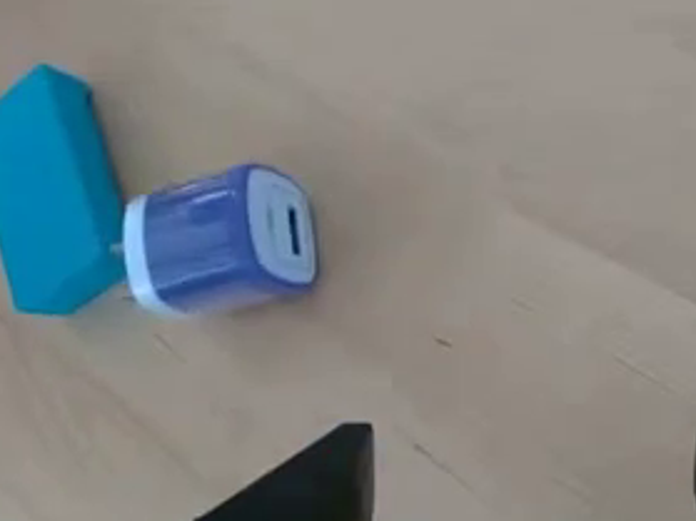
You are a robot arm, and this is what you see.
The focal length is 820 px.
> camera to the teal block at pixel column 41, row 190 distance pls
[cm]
22.3
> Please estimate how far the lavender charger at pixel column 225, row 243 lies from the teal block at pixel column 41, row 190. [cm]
7.9
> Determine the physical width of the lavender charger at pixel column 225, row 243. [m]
0.030
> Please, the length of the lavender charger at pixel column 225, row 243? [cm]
4.4
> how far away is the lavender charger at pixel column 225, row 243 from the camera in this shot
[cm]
18.0
